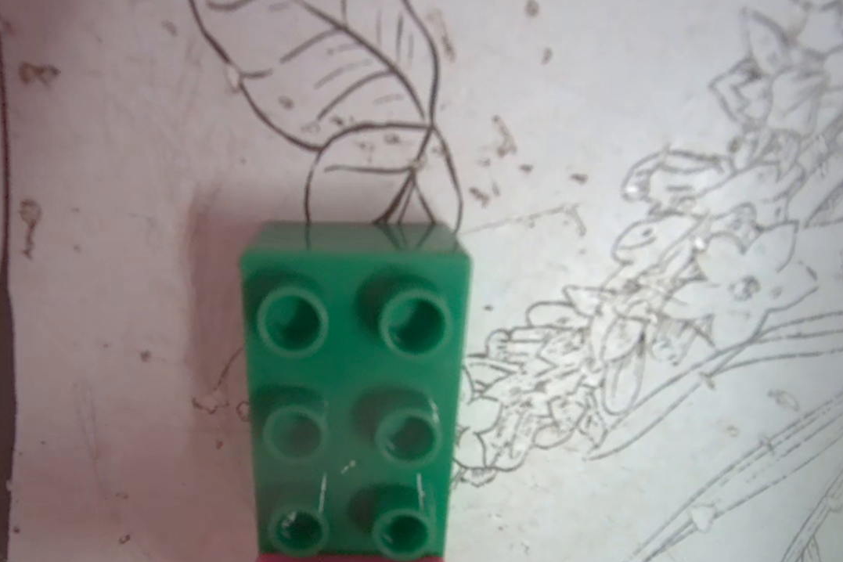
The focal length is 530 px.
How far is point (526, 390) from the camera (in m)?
0.10
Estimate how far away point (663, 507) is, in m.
0.11
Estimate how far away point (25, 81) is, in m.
0.08
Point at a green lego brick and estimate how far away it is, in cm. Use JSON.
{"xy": [355, 293], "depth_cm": 7.8}
